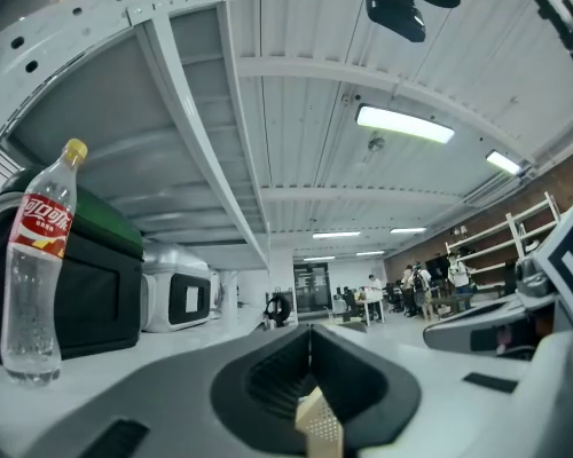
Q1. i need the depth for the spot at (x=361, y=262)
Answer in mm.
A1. It's roughly 4896 mm from the lens.

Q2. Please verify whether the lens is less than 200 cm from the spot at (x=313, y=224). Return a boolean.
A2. False

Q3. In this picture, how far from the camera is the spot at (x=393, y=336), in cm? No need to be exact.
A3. The depth is 266 cm.

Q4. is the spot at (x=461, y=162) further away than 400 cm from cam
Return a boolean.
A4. False

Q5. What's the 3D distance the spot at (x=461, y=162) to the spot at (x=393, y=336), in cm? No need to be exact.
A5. My estimate is 355 cm.

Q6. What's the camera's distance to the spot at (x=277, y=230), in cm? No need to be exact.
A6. It's roughly 460 cm from the lens.

